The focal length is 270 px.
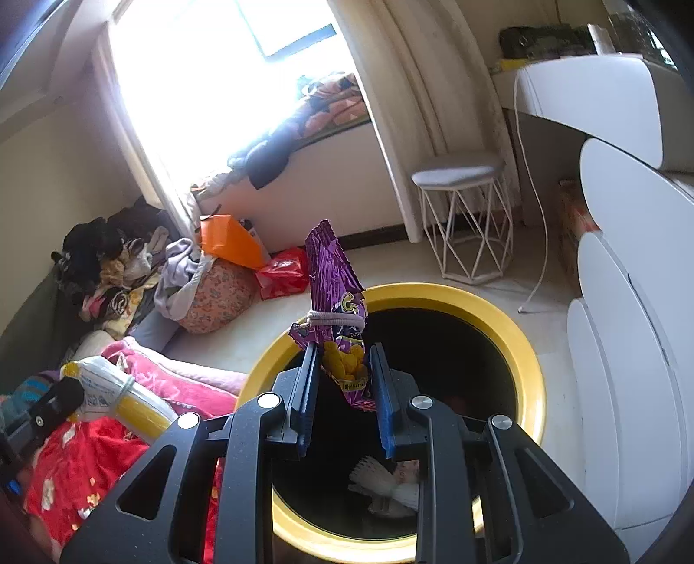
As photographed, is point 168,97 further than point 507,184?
Yes

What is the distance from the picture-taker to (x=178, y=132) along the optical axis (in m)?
1.487

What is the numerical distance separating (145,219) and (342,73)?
1.603m

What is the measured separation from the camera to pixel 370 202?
132.7 cm

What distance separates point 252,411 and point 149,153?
1.996 m

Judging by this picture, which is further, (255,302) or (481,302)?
(255,302)

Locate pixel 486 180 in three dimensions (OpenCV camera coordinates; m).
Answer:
(0.433, -0.323, 0.697)

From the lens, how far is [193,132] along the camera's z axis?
1.660 meters

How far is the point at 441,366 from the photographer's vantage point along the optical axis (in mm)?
281

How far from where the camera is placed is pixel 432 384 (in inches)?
11.49

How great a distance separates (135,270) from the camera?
1348 millimetres

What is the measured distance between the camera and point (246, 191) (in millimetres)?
1466

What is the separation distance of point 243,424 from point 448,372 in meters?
0.263

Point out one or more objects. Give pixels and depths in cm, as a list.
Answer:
- purple snack bag (336, 300): 11.4 cm

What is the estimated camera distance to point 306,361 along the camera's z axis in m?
0.101

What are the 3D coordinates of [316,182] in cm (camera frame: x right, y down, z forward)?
(-15.6, -53.6, 132.3)

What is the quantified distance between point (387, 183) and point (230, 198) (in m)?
0.992

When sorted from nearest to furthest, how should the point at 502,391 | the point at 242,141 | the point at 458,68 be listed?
1. the point at 502,391
2. the point at 458,68
3. the point at 242,141
